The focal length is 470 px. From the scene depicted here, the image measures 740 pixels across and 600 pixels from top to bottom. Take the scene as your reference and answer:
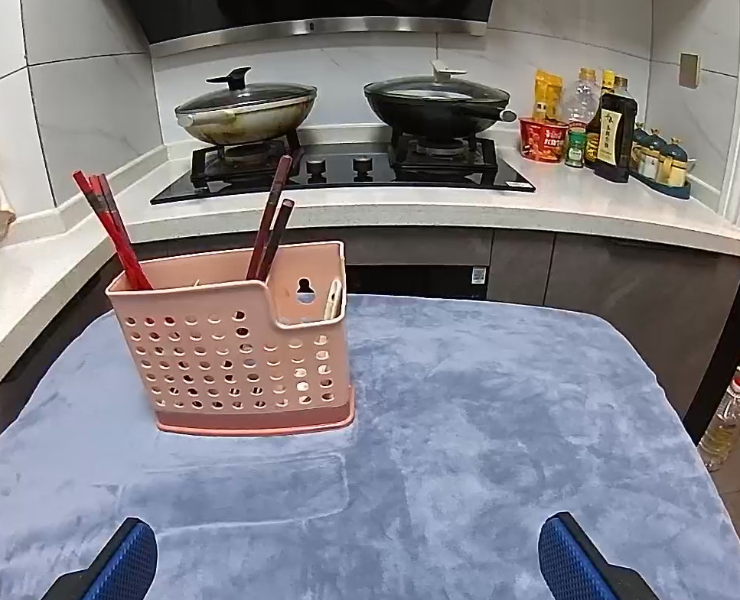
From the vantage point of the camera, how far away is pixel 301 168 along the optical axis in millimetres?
1018

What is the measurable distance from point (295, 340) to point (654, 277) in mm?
822

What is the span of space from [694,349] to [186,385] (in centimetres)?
109.3

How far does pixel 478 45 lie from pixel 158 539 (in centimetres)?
133.0

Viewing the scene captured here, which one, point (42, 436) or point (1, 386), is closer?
point (42, 436)

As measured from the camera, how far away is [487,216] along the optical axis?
79.9cm

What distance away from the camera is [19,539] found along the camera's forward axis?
27.2cm

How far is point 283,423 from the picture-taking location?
0.387m

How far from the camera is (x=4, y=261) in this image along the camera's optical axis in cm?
71.4

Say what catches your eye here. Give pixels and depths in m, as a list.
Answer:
- white utensil (333, 300): 0.388 m
- pink perforated utensil basket (243, 344): 0.347 m
- grey-blue cloth (423, 527): 0.294 m

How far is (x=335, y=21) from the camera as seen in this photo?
107.4 centimetres

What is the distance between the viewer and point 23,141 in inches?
27.40

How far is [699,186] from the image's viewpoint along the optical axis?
98.7 cm

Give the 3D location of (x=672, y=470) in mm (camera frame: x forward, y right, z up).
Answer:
(322, 259, -130)

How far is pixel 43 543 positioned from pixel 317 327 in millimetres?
284

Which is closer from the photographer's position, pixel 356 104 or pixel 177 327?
pixel 177 327

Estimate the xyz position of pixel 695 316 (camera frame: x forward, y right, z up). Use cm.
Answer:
(89.7, 73.7, 0.1)
